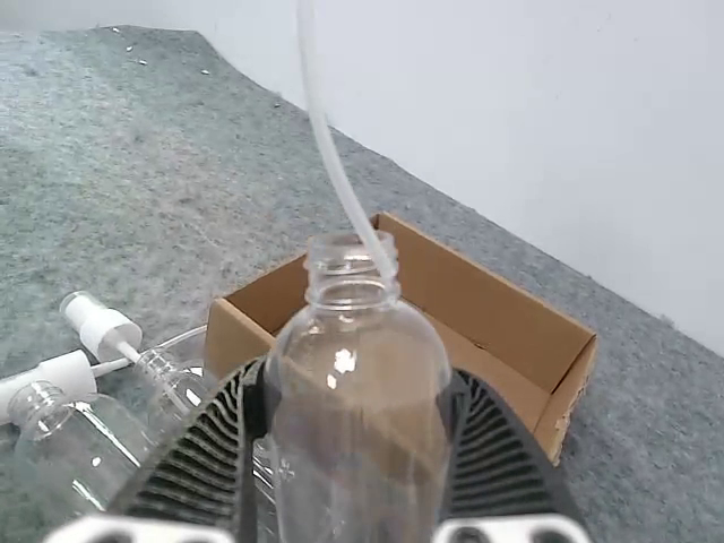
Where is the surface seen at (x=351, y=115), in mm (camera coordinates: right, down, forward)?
(-24, -174, 565)

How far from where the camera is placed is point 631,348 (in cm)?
39.2

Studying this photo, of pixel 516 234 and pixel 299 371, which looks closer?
pixel 299 371

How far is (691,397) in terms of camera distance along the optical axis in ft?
1.191

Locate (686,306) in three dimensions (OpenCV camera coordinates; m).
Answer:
(0.261, 0.028, 0.428)

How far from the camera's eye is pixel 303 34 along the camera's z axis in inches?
21.72

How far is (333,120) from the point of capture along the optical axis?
579 mm

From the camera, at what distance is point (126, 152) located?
0.415 metres

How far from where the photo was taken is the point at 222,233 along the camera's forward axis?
14.38 inches

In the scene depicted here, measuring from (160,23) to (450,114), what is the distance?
1.506ft

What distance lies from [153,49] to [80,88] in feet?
0.545

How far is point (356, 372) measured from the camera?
10.7 cm

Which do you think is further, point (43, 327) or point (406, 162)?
point (406, 162)

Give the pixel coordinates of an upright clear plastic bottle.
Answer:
[356,329]

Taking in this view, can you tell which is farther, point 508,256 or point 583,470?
point 508,256

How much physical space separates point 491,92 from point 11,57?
46.2cm

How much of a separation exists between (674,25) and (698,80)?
0.146 ft

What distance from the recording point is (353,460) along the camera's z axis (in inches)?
4.26
